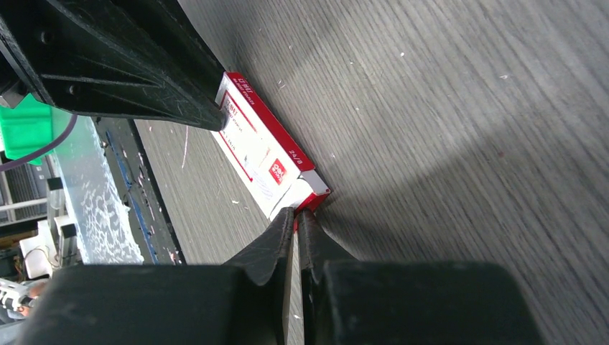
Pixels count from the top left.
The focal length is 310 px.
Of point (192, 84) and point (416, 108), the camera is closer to point (416, 108).
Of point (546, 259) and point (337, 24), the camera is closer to point (546, 259).
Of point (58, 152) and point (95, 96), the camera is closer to point (95, 96).
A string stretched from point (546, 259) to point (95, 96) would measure 193 mm.
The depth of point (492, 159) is 93 mm.
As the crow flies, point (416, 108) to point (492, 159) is 29 mm.
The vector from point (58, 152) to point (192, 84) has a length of 690 mm.
